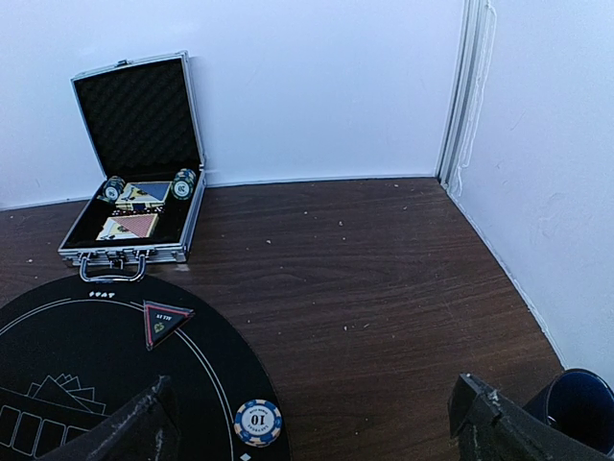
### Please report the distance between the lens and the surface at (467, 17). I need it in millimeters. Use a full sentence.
In this image, the depth of the surface at (467, 17) is roughly 448 millimeters.

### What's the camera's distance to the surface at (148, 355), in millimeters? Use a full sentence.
The distance between the lens and the surface at (148, 355) is 299 millimeters.

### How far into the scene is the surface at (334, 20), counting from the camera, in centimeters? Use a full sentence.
The z-distance from the camera to the surface at (334, 20) is 44.8 centimeters.

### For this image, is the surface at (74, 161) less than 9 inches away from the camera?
No.

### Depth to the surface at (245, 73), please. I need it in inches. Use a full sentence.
From where the picture was taken, the surface at (245, 73) is about 19.1 inches away.

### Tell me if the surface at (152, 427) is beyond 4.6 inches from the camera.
No.

